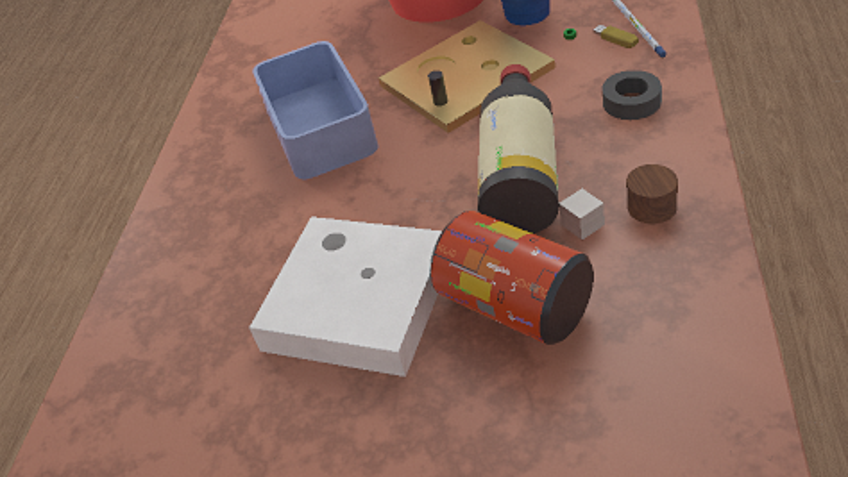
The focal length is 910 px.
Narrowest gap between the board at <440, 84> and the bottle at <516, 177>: 16 millimeters
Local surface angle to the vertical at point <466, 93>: 90°
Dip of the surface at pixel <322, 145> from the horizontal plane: 90°
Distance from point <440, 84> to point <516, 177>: 206 millimeters
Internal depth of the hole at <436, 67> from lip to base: 4 millimeters
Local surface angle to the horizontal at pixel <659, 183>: 0°
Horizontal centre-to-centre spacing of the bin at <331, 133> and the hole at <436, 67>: 143 millimeters
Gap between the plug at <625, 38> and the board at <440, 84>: 67 millimeters
